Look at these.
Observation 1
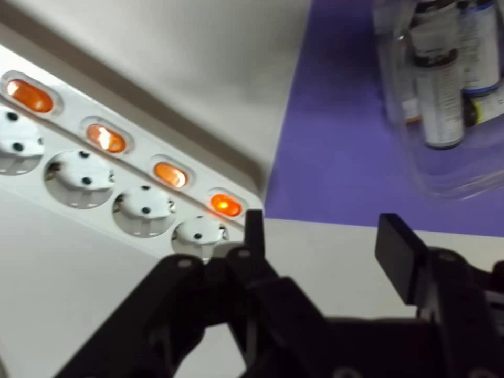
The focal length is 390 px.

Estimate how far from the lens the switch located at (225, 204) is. It's 24.9 cm away.
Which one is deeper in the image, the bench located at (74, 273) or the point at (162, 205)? The bench located at (74, 273) is deeper.
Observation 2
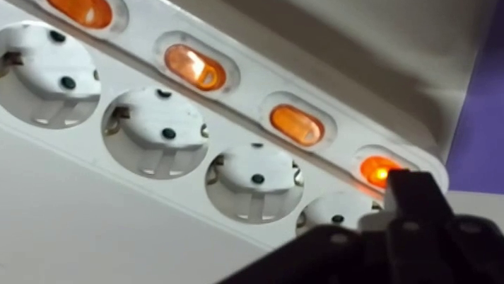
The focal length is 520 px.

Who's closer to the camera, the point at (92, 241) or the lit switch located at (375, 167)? Closer: the lit switch located at (375, 167)
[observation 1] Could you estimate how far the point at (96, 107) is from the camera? Estimated at 20.8 cm.
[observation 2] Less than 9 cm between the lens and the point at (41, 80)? No.
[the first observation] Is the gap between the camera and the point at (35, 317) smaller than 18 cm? No.
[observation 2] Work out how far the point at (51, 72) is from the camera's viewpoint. 19.9 cm.
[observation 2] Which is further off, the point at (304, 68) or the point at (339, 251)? That's the point at (304, 68).
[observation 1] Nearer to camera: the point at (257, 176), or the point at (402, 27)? Going with the point at (402, 27).
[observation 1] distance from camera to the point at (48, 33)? Approximately 21.7 cm.
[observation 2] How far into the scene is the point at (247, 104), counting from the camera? 19.0 cm, roughly.
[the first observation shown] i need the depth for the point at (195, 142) Maybe 26.3 cm.
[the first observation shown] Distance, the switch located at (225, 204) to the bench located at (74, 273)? Approximately 14.4 cm.
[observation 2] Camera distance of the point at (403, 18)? I'd estimate 20.1 cm.
